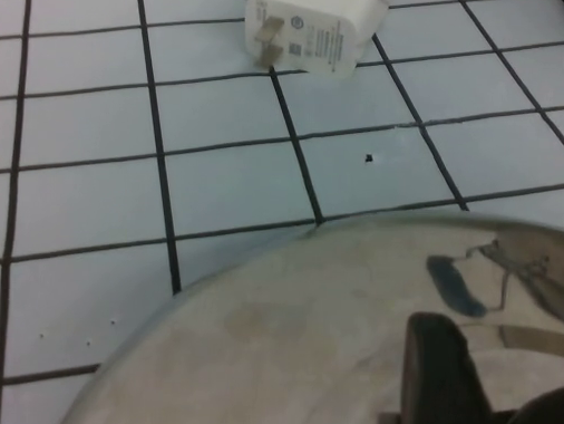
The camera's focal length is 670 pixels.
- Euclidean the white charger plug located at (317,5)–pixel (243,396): 17.7 cm
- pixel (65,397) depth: 17.4 cm
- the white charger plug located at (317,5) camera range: 27.3 cm
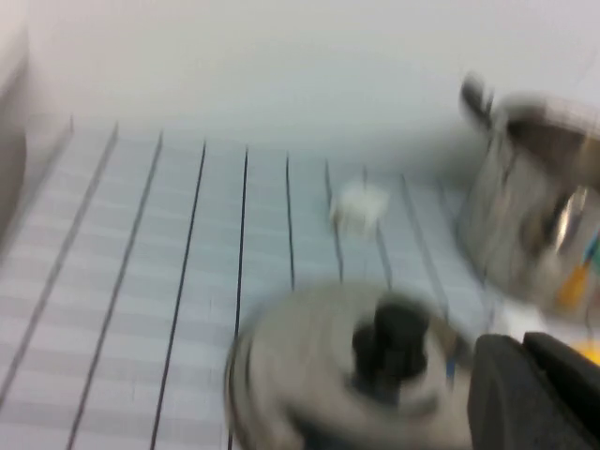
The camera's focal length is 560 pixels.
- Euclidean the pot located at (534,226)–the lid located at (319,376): 26.5 cm
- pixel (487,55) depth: 64.7 cm
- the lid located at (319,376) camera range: 37.7 cm
